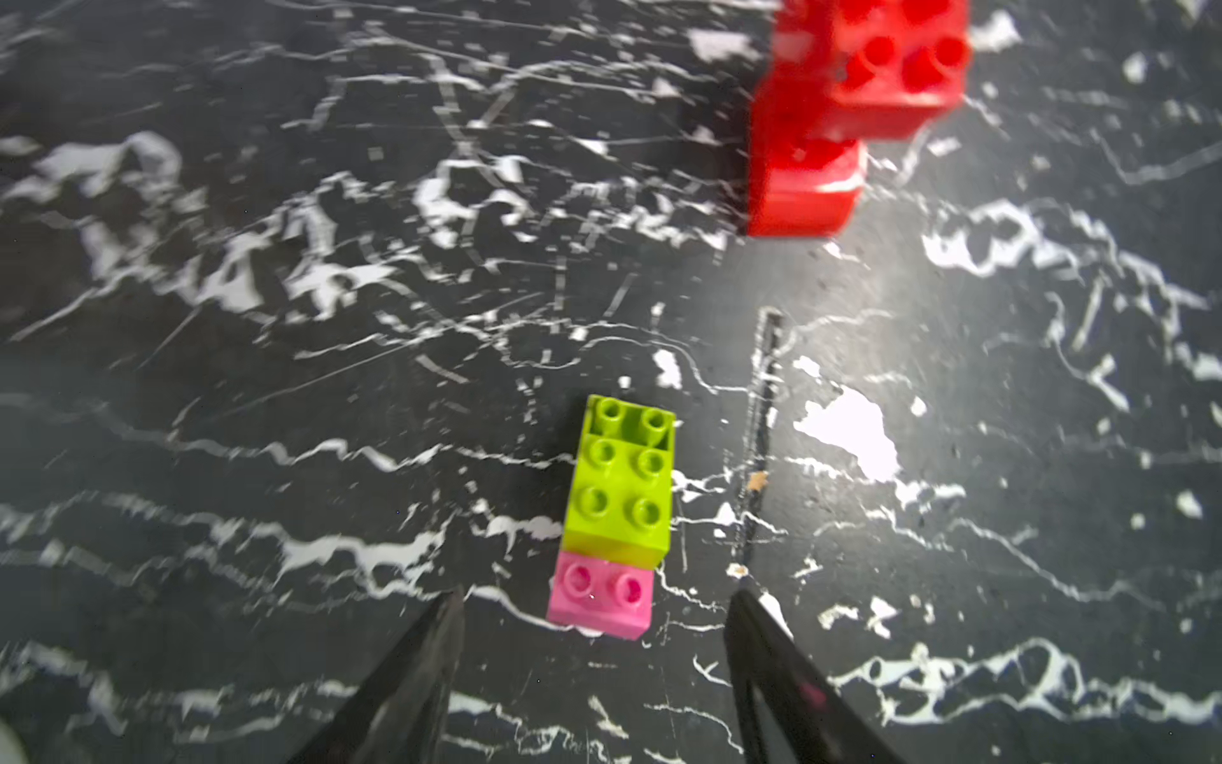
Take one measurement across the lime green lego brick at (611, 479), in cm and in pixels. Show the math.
True size ≈ 3.0 cm
Opposite edges: (574, 473), (671, 491)
Size in the image = √((671 − 574)² + (491 − 473)²) = 99 px
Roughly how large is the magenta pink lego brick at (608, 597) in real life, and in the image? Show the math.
True size ≈ 3.1 cm
Opposite edges: (552, 585), (651, 607)
Size in the image = √((651 − 552)² + (607 − 585)²) = 101 px
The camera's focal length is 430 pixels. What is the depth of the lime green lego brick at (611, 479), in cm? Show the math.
Distance from the camera = focal length × true size / size in the image = 430 × 3.0 / 99 = 13.0 cm
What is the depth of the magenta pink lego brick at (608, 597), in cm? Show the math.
Distance from the camera = focal length × true size / size in the image = 430 × 3.1 / 101 = 13.2 cm
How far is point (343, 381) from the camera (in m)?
0.164
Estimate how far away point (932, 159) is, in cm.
15.9
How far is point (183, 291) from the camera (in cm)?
16.4
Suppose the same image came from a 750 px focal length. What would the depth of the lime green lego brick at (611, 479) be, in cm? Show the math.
Distance from the camera = focal length × true size / size in the image = 750 × 3.0 / 99 = 22.7 cm
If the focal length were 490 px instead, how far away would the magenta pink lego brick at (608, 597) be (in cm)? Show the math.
Distance from the camera = focal length × true size / size in the image = 490 × 3.1 / 101 = 15.0 cm
